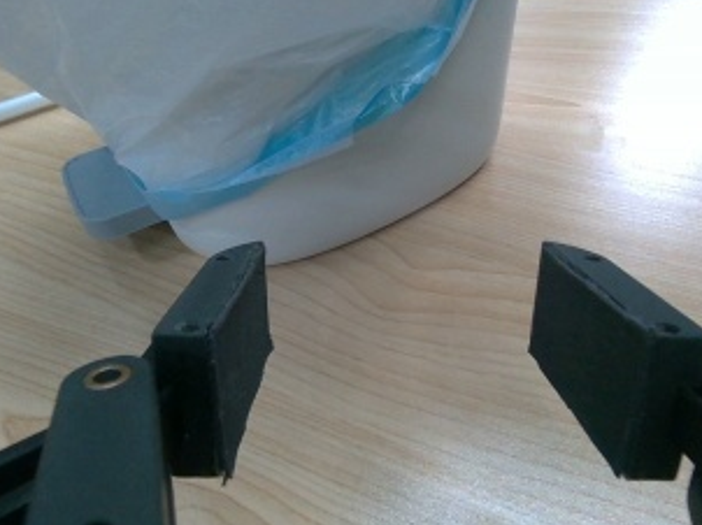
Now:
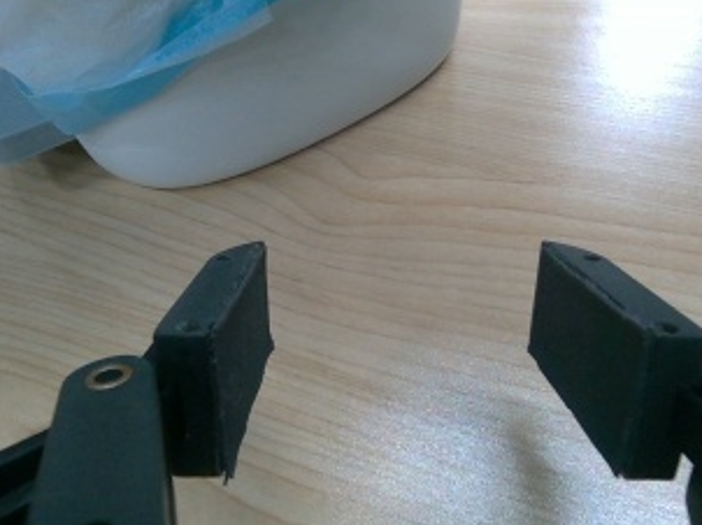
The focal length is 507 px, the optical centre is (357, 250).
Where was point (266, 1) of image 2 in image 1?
[351, 130]
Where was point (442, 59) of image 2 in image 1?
[484, 160]
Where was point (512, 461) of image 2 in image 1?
out of view
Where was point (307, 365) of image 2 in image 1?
[367, 437]
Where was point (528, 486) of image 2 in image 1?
out of view
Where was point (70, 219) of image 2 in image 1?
[155, 289]
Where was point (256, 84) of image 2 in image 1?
[329, 186]
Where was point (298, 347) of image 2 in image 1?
[358, 420]
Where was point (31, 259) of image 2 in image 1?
[121, 323]
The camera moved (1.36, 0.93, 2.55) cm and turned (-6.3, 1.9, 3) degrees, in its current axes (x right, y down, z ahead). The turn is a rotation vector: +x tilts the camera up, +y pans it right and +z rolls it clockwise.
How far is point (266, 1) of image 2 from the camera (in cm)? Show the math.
Match in image 1: (351, 130)
Lens distortion: small
Without the rotation = (351, 130) rotated by (6.3, -1.9, -3) degrees = (326, 70)
Shift in y = 70 - 1 = 69 px
Pixels from centre = 70 - 250 = -180 px
Depth = (focal length * move down - pixels from centre * move ahead) / shift = (507 * 0.93 - (-180) * 2.55) / 69 = (471.51 - (-459)) / 69 = 930.51 / 69 = 13.5 cm
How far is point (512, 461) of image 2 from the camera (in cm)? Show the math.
Match in image 1: out of view, so can't triangulate
Depth: about 11.5 cm
